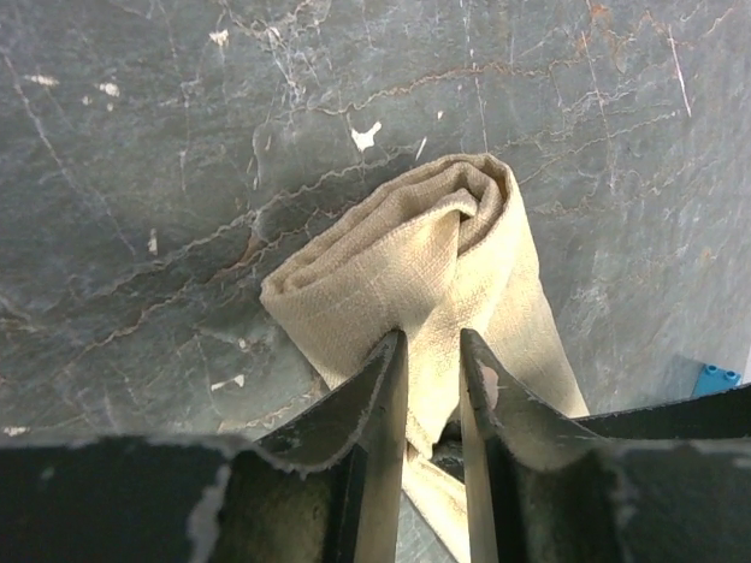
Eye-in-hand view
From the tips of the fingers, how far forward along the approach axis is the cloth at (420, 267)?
0.4 in
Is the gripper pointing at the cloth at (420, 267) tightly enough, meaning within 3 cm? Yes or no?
yes
